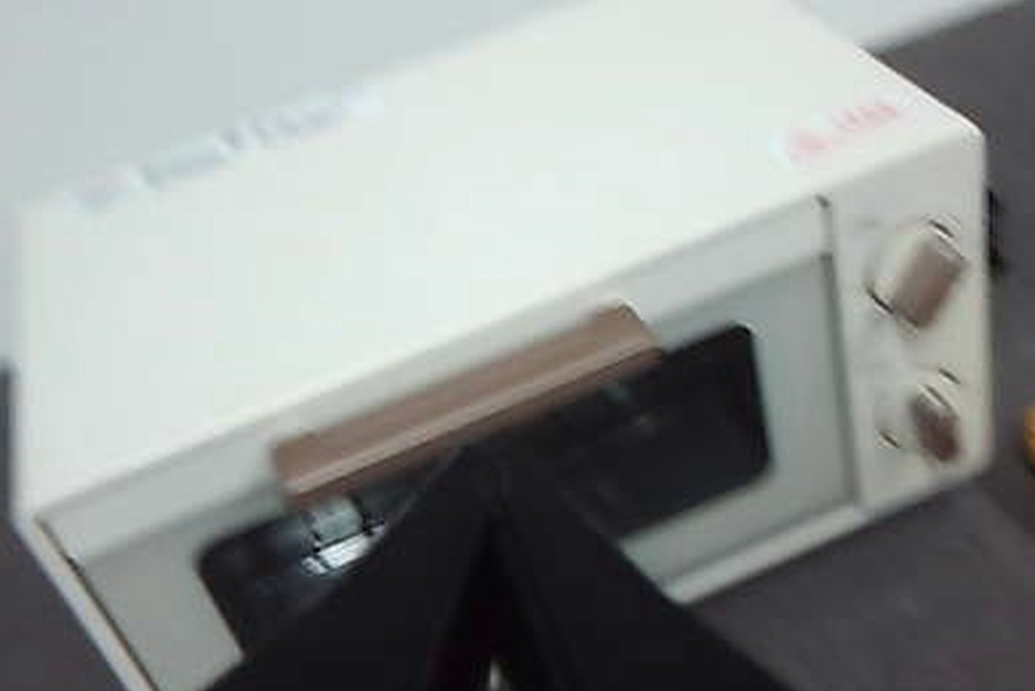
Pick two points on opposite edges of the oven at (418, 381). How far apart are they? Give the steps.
Actual size ≈ 35.6 cm
Edge pixels: (21, 529), (986, 170)
Apparent size = √((986 - 21)² + (529 - 170)²) = 1030 px
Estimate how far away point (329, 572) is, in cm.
45.0
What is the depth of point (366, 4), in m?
0.774
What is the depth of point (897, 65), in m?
0.861
